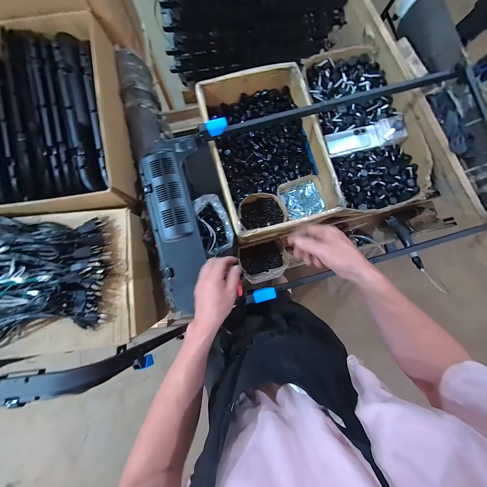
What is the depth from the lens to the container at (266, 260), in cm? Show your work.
Opposite edges: (241, 265), (286, 254)
Physical span parallel to the image plane ≈ 17.0 cm
Span in pixels = √((286 − 241)² + (265 − 254)²) = 46 px
Focal length ≈ 210 px
Distance = focal length × physical span ÷ span in pixels = 210 × 17.0 ÷ 46 = 77.6 cm
